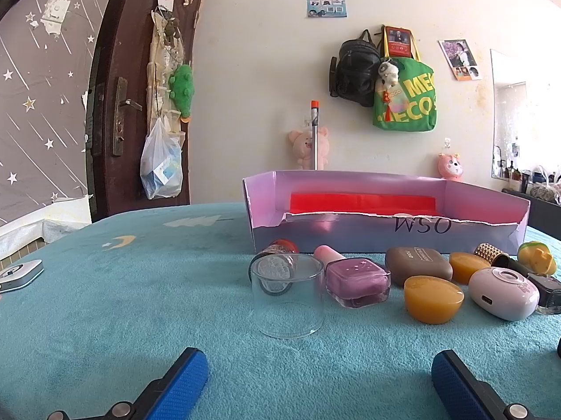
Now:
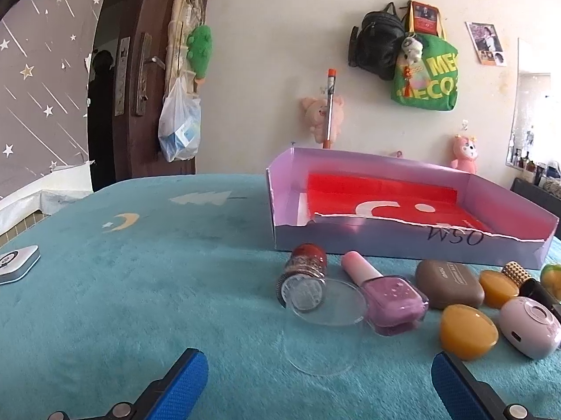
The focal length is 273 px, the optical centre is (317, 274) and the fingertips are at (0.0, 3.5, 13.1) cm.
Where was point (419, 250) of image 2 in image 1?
[390, 242]
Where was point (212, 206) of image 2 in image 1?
[203, 227]
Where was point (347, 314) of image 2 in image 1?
[313, 290]
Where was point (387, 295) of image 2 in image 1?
[349, 270]
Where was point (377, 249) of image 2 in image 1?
[351, 246]
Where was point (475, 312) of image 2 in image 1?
[440, 280]
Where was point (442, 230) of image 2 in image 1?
[408, 220]
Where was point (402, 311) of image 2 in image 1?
[364, 283]
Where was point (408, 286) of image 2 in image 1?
[371, 263]
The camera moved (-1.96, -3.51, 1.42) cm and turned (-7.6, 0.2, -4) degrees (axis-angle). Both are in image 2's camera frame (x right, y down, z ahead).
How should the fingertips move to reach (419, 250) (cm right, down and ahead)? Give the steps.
In image 1: (390, 242)
Lens distortion: small
Without the rotation = (390, 242) rotated by (7.6, -0.2, 4) degrees = (394, 210)
Disparity in y = 210 - 250 = -40 px
Pixels from centre = 210 - 274 = -64 px
Depth = (focal length · move down - pixels from centre · move ahead) / disparity = (273 · (-3.51) - (-64) · 1.42) / (-40) = (-958.23 - (-90.88)) / (-40) = -867.35 / (-40) = 21.7 cm
Right of the camera ≈ 8.5 cm
Down from the camera ≈ -2.0 cm
Offset = (right, down, depth) - fingertips = (8.5, -2.0, 21.7) - (0.0, 3.5, 13.1) = (8.5, -5.5, 8.6) cm
Between the fingers? no
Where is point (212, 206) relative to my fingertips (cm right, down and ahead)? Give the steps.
In image 1: (203, 227)
Lens distortion: small
Without the rotation = (203, 227) rotated by (7.6, -0.2, 4) degrees = (203, 180)
Disparity in y = 180 - 206 = -26 px
Pixels from centre = 180 - 274 = -94 px
Depth = (focal length · move down - pixels from centre · move ahead) / disparity = (273 · (-3.51) - (-94) · 1.42) / (-26) = (-958.23 - (-133.48)) / (-26) = -824.75 / (-26) = 31.7 cm
Right of the camera ≈ -13.2 cm
Down from the camera ≈ -8.5 cm
Offset = (right, down, depth) - fingertips = (-13.2, -8.5, 31.7) - (0.0, 3.5, 13.1) = (-13.2, -12.0, 18.6) cm
Between the fingers? no
